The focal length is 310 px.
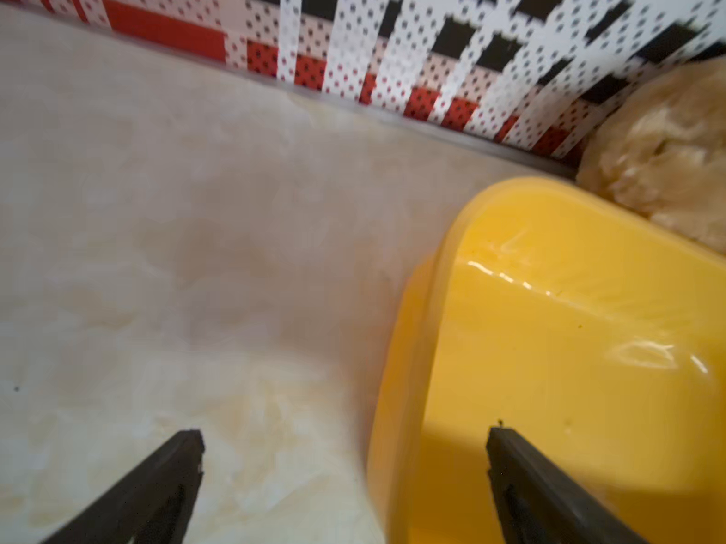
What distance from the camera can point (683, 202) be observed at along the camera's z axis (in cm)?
15.5

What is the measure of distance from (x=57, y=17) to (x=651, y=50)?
33.1 cm

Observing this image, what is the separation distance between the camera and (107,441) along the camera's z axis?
0.122m

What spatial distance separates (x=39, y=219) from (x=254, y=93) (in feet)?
0.409

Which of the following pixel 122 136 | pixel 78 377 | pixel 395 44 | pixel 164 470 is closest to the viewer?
pixel 164 470

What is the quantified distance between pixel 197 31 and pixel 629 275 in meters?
0.269

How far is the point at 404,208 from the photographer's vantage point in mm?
191

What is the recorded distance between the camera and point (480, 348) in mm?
180

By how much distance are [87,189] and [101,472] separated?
0.392ft

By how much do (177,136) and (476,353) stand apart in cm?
19.8

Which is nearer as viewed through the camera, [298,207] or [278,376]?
[278,376]

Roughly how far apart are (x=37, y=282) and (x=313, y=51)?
181mm

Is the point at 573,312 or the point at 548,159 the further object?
the point at 548,159

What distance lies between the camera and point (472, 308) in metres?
0.183

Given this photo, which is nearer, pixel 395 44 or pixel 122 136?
pixel 122 136

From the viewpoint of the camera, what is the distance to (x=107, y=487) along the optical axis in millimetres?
119

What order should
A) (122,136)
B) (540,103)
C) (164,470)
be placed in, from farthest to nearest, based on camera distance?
1. (540,103)
2. (122,136)
3. (164,470)

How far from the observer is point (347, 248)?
0.173 metres

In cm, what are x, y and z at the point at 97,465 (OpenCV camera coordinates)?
(-10.8, 7.4, 12.0)

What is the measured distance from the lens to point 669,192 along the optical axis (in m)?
0.155

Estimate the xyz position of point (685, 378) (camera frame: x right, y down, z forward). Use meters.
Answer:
(0.209, 0.065, 0.218)

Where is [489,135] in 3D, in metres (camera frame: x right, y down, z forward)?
(0.095, -0.097, 0.242)

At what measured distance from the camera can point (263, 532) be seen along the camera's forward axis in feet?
0.432
